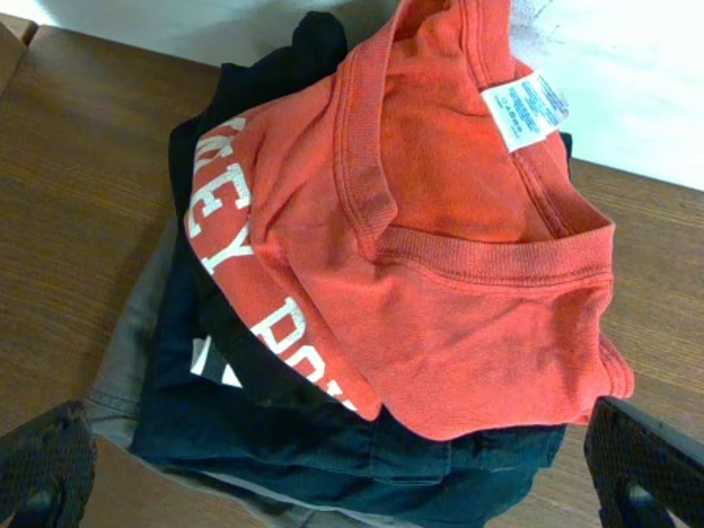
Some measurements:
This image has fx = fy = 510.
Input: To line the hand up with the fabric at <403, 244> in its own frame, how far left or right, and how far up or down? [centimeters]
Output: 2.6 cm right / 2.4 cm down
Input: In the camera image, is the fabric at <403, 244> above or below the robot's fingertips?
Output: above
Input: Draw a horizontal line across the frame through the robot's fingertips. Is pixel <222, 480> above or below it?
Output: below
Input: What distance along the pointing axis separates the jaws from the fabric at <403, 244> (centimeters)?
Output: 12.8 cm
